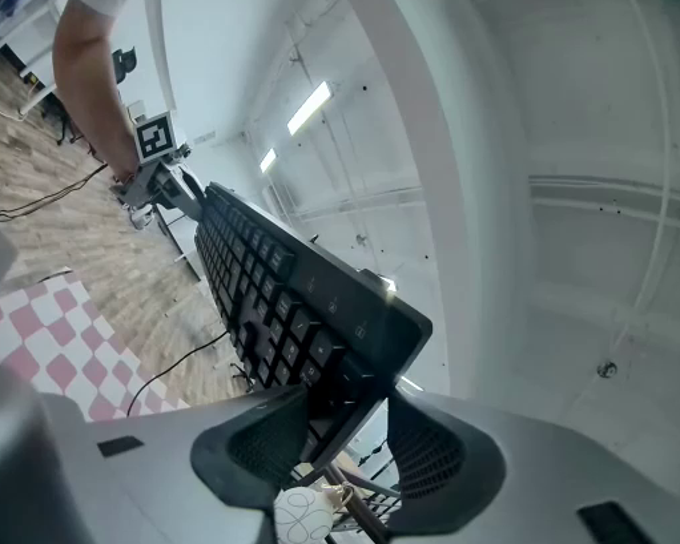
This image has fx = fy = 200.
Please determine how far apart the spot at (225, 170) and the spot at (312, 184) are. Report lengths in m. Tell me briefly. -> Around 2.983 m.
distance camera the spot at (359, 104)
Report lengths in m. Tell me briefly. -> I'd estimate 2.409 m.
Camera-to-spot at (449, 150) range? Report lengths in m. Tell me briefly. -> That's 0.744 m.
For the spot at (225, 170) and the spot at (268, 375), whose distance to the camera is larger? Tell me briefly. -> The spot at (225, 170) is the more distant one.
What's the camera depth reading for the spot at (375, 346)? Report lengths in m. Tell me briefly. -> Looks like 0.092 m.
